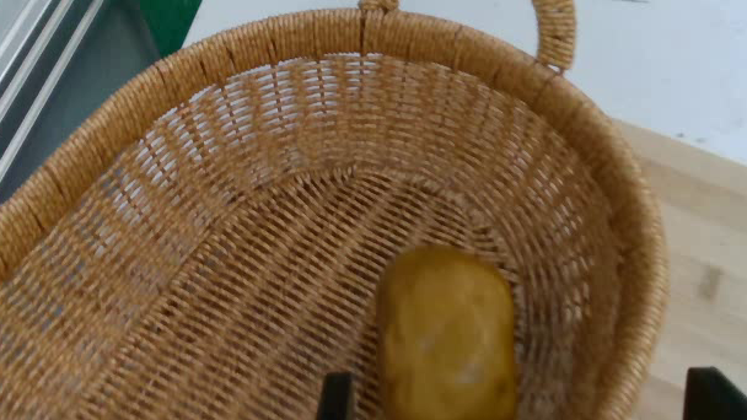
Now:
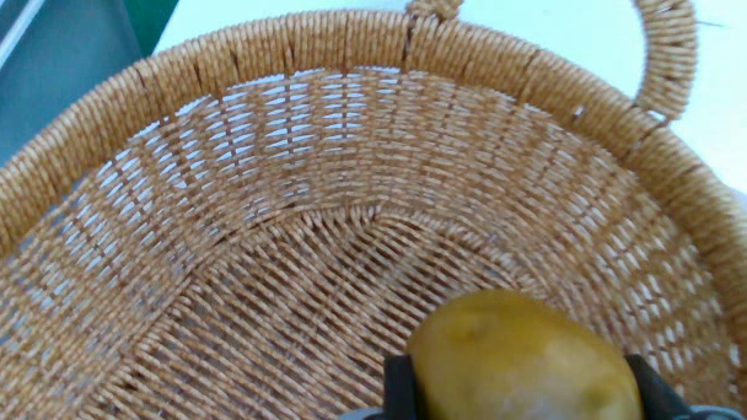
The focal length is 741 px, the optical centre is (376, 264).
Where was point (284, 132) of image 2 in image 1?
[275, 111]
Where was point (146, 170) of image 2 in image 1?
[170, 145]
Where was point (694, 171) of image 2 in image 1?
[581, 106]
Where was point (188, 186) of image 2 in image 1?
[203, 158]
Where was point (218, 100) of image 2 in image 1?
[220, 88]
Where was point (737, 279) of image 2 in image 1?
[616, 183]
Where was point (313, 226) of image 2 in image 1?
[304, 184]
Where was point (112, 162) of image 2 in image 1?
[143, 140]
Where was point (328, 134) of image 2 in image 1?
[311, 111]
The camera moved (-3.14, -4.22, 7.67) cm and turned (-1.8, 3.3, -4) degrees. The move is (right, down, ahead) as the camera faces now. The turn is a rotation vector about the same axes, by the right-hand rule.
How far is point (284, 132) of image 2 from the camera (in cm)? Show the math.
Same point in image 1: (275, 111)
Lens distortion: small
With the camera's turn undone = (275, 111) rotated by (1.8, -3.3, 4) degrees = (242, 77)
Shift in y = 77 - 132 = -55 px
Pixels from centre = 77 - 264 = -187 px
Depth = (focal length · move down - pixels from centre · move ahead) / shift = (741 · (-4.22) - (-187) · 7.67) / (-55) = (-3127.02 - (-1434.29)) / (-55) = -1692.73 / (-55) = 30.8 cm
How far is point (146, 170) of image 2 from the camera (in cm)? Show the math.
Same point in image 1: (170, 145)
Lens distortion: small
With the camera's turn undone = (170, 145) rotated by (1.8, -3.3, 4) degrees = (132, 103)
Shift in y = 103 - 170 = -67 px
Pixels from centre = 103 - 264 = -161 px
Depth = (focal length · move down - pixels from centre · move ahead) / shift = (741 · (-4.22) - (-161) · 7.67) / (-67) = (-3127.02 - (-1234.87)) / (-67) = -1892.15 / (-67) = 28.2 cm
